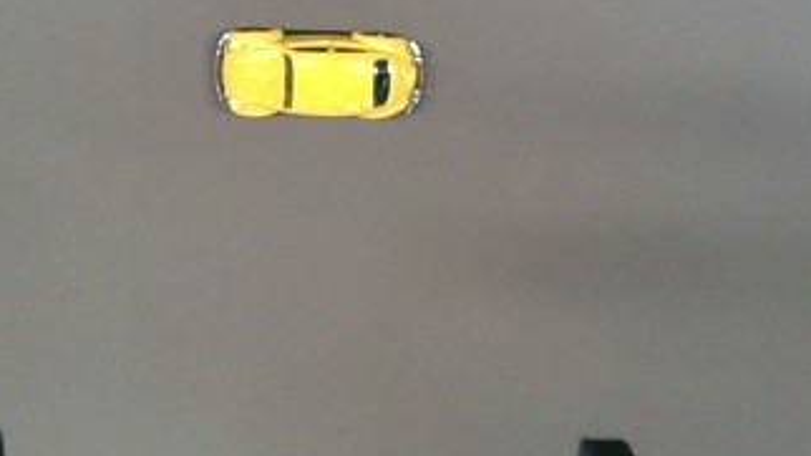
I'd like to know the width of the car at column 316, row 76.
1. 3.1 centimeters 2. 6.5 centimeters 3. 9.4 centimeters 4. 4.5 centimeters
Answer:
4.
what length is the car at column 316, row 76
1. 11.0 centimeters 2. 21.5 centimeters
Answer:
1.
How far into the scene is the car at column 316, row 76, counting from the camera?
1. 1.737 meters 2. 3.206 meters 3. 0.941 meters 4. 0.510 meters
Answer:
4.
